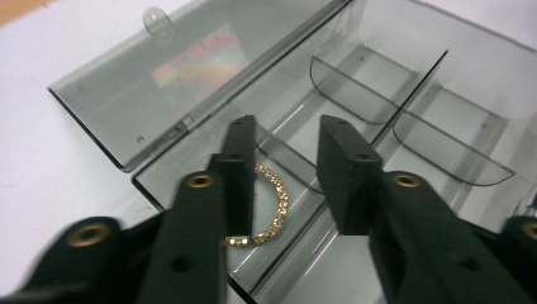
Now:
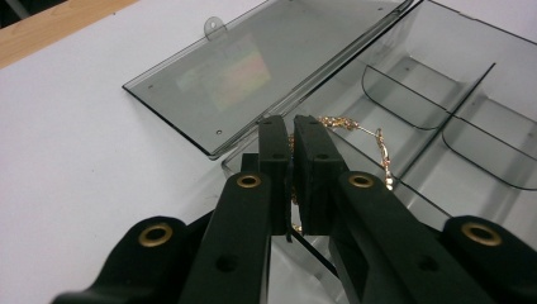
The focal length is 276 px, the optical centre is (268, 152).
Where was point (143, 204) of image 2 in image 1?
[65, 222]
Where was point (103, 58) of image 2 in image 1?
[28, 56]
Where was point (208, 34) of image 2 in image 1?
[149, 27]
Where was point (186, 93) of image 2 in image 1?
[120, 93]
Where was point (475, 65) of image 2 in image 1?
[428, 53]
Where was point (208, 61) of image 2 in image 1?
[146, 56]
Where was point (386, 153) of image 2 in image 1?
hidden
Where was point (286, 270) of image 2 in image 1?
hidden
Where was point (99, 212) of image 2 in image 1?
[11, 234]
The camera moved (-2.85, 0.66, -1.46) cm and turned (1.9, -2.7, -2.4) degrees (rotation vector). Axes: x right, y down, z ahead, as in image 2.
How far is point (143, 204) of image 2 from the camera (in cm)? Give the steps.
Same point in image 1: (65, 222)
Lens distortion: small
Without the rotation = (65, 222) rotated by (-1.9, 2.7, 2.4) degrees = (80, 221)
Shift in x = 80 - 143 = -63 px
Pixels from centre = 80 - 268 = -188 px
Depth = (focal length * move right - pixels from centre * move ahead) / shift = (276 * (-2.85) - (-188) * (-1.46)) / (-63) = (-786.6 - 274.48) / (-63) = -1061.08 / (-63) = 16.8 cm
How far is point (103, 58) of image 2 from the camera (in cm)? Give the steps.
Same point in image 1: (28, 56)
Lens distortion: small
Without the rotation = (28, 56) rotated by (-1.9, 2.7, 2.4) degrees = (56, 60)
Shift in x = 56 - 103 = -47 px
Pixels from centre = 56 - 268 = -212 px
Depth = (focal length * move right - pixels from centre * move ahead) / shift = (276 * (-2.85) - (-212) * (-1.46)) / (-47) = (-786.6 - 309.52) / (-47) = -1096.12 / (-47) = 23.3 cm
